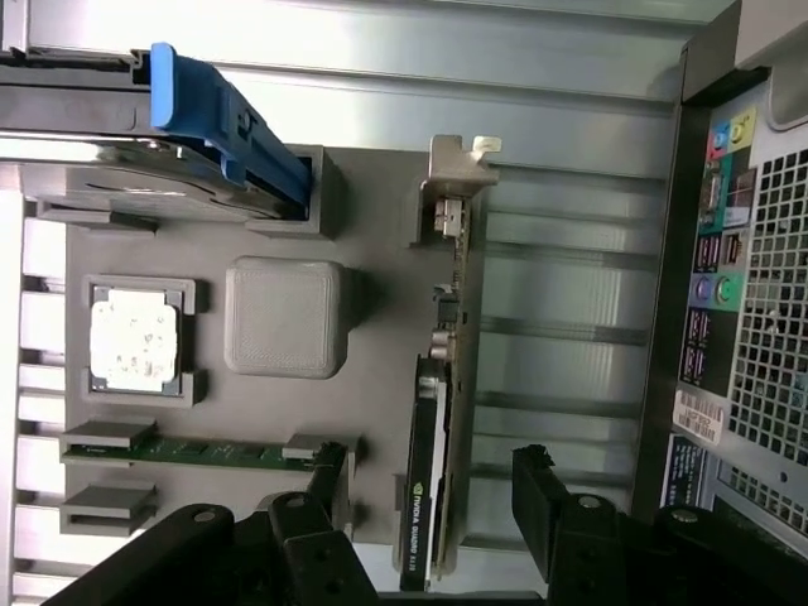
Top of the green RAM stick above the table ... 0.032 metres.
